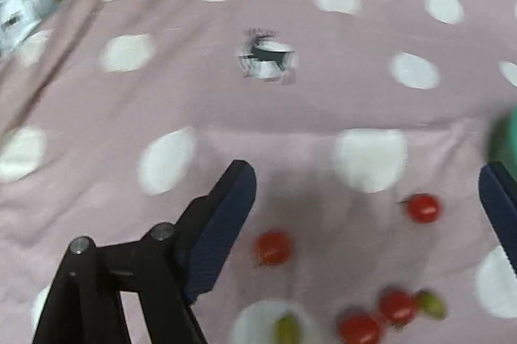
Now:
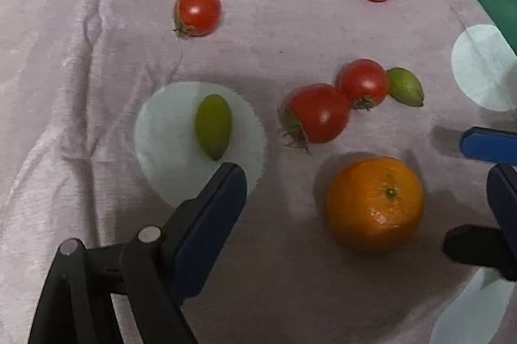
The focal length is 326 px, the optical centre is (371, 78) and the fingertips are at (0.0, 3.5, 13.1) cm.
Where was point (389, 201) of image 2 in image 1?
out of view
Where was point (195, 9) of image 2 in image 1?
[271, 251]
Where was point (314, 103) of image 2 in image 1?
[357, 329]
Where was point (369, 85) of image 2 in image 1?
[402, 314]
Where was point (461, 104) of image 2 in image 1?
[477, 315]
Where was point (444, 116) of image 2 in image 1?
[461, 325]
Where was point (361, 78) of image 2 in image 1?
[395, 310]
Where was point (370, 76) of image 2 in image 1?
[403, 309]
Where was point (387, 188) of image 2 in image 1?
out of view
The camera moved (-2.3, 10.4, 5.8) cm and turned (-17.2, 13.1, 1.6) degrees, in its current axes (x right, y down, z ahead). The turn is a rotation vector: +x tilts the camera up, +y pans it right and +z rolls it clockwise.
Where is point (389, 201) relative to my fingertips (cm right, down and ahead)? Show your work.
Same point in image 1: out of view, so can't triangulate
Depth by eye: about 12.5 cm
Right of the camera: about 0.7 cm
Down from the camera: about 5.0 cm
From the fingertips = (right, down, depth) - fingertips = (0.7, 5.0, 12.5) - (0.0, 3.5, 13.1) = (0.7, 1.5, -0.6) cm
Is that point where the fingertips would close? maybe
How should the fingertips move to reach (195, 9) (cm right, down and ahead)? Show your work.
Same point in image 1: (271, 251)
Lens distortion: too large to triangulate
Depth by eye: about 15.6 cm
Right of the camera: about -9.6 cm
Down from the camera: about -3.8 cm
From the fingertips = (right, down, depth) - fingertips = (-9.6, -3.8, 15.6) - (0.0, 3.5, 13.1) = (-9.6, -7.3, 2.5) cm
Is that point where the fingertips would close? no
